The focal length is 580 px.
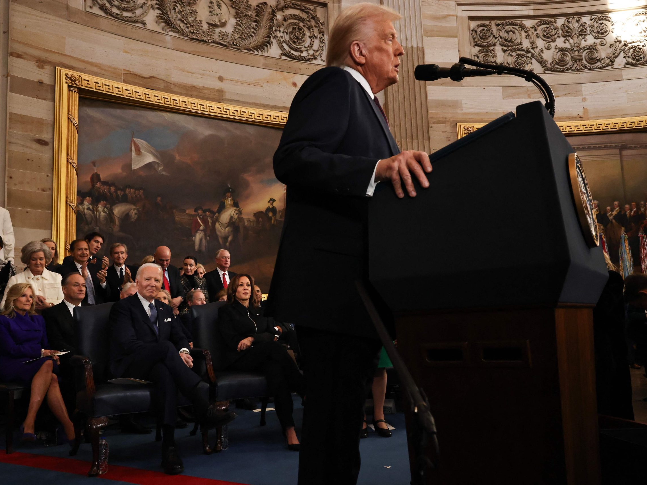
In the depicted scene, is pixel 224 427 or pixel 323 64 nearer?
pixel 224 427

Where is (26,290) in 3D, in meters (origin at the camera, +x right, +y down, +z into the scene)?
(-2.59, 0.42, 5.09)

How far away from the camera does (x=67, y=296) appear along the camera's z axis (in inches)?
208

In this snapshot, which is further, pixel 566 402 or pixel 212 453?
pixel 212 453

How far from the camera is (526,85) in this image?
35.0 ft

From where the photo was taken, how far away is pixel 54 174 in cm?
751

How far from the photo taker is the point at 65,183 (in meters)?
7.57

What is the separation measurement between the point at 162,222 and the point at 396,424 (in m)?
4.72

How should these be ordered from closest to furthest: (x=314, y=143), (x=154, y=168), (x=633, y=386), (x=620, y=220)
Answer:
(x=314, y=143), (x=633, y=386), (x=154, y=168), (x=620, y=220)

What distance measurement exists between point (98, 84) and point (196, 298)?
3.43 meters

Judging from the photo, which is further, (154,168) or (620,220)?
(620,220)

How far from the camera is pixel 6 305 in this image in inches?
198

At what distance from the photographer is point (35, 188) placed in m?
7.39

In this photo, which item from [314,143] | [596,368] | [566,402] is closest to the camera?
[566,402]

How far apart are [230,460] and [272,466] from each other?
0.36m

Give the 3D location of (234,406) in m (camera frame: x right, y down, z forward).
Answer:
(-0.99, 1.82, 6.45)

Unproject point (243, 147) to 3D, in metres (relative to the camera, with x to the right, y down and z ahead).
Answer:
(-1.27, -1.50, 9.18)

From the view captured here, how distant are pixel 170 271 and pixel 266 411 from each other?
233 cm

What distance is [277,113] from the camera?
942cm

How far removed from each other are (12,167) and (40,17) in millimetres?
2059

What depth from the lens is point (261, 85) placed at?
9.51 m

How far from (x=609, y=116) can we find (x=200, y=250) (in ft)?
25.7

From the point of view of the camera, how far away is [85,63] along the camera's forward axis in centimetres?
799
